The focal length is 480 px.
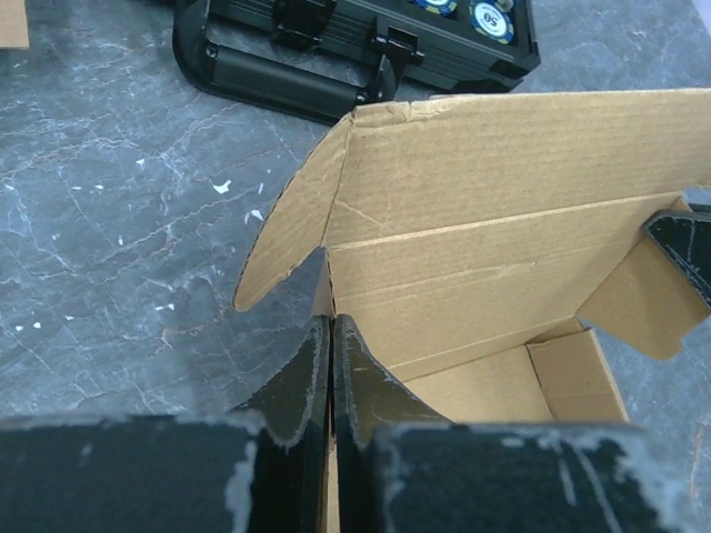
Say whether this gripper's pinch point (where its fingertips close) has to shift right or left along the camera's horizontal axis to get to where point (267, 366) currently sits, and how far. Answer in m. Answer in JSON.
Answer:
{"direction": "left", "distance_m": 0.040}

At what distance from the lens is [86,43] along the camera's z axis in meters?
0.27

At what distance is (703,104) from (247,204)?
0.21 m

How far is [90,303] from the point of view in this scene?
231 millimetres

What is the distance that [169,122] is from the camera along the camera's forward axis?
27.6 centimetres

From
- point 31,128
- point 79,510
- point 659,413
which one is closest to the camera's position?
point 79,510

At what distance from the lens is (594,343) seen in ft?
0.96

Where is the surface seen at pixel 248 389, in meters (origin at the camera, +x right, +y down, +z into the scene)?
(-0.056, 0.064, 0.248)

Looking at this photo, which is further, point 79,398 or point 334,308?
point 79,398

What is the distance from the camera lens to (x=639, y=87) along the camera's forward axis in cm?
47.6

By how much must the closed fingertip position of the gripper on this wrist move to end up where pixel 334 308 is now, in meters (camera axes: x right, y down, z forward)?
(0.000, -0.005, 0.018)

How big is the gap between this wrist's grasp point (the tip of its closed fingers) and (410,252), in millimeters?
37

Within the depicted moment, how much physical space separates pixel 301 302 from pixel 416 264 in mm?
119

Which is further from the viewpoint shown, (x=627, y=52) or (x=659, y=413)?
(x=627, y=52)

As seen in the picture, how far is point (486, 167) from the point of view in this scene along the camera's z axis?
14.4 cm

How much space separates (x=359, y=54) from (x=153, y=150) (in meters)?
0.15

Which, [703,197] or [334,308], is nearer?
[334,308]

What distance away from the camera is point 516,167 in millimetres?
150

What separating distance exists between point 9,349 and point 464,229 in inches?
8.17

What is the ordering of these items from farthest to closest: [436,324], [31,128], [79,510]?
1. [31,128]
2. [436,324]
3. [79,510]

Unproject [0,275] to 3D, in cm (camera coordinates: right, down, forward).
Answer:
(-16.8, 0.4, 22.0)

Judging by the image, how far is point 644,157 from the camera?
0.579 feet

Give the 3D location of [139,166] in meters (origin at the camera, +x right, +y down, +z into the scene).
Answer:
(-0.120, -0.056, 0.262)

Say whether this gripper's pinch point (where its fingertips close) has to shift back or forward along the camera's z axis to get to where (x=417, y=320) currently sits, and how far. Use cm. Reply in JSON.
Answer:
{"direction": "forward", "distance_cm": 5.2}

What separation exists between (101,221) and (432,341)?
17.9 cm

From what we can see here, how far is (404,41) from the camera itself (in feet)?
0.97

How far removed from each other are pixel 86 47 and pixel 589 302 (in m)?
0.32
